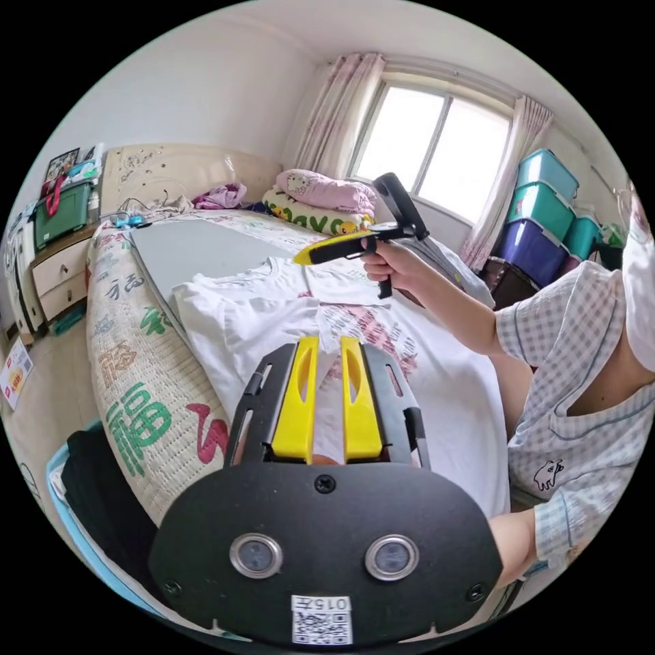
The point at (168,304) closer than 200 millimetres to the lens? Answer yes or no.
=> No
Who's closer to the camera, the point at (380,230) or the point at (395,456)?
=> The point at (395,456)
Is the point at (381,362) more in the foreground than the point at (222,327)? Answer yes or no.
=> Yes
Is the point at (227,295) nearer the camera than the point at (301,226) is? Answer yes or no.
=> Yes
